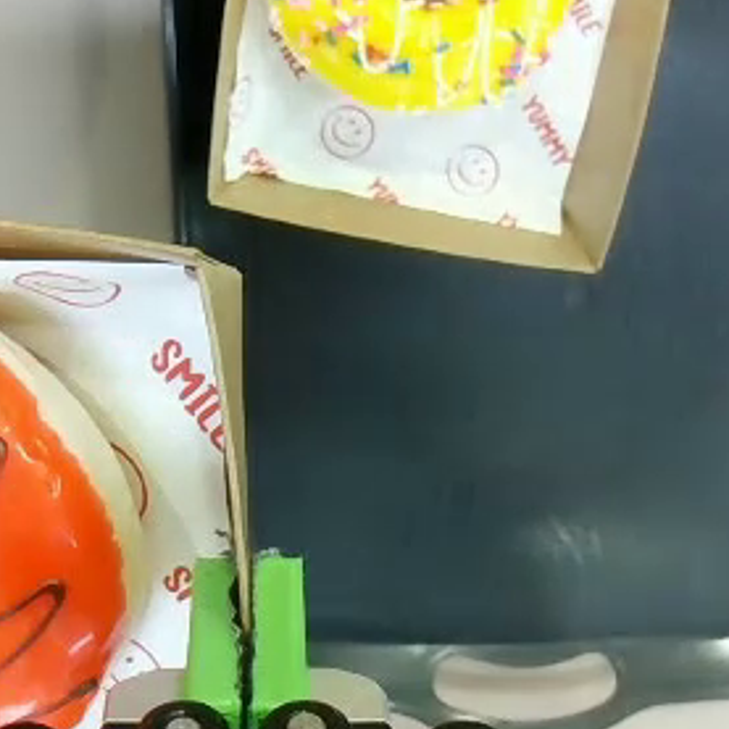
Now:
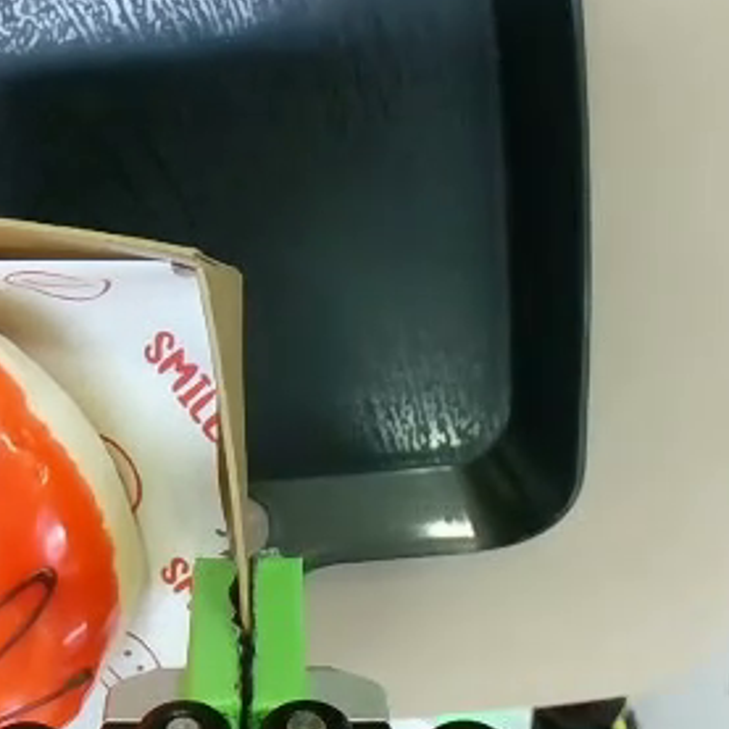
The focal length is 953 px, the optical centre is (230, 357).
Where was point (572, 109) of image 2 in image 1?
out of view
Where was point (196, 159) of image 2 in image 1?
[650, 421]
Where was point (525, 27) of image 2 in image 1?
out of view
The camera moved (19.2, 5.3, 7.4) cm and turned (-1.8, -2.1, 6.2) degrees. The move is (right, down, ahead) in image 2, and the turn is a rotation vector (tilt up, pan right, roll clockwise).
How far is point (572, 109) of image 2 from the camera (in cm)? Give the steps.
Same point in image 1: out of view, so can't triangulate
Depth by eye: about 23.6 cm
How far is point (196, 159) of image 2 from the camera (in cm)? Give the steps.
Same point in image 1: (650, 421)
Lens distortion: too large to triangulate
Depth by eye: about 27.5 cm
